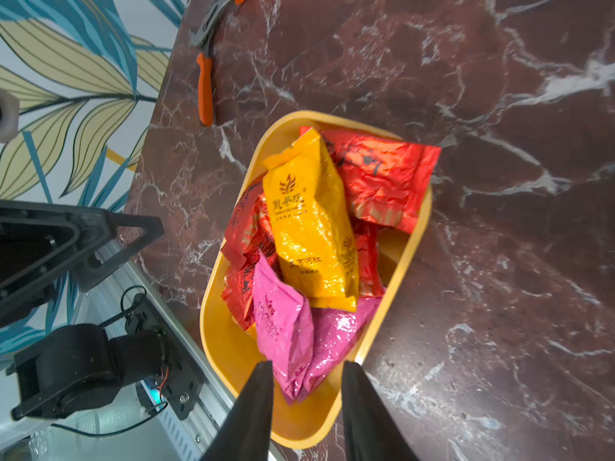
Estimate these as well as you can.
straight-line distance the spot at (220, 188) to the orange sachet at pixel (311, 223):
24 centimeters.
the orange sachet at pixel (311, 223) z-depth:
17 centimeters.
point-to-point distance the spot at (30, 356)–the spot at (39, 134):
34 centimeters.
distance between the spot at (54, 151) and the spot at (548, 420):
71 centimeters.
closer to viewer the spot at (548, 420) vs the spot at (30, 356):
The spot at (548, 420).
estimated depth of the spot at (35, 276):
12 centimeters.
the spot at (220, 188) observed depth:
37 centimeters.
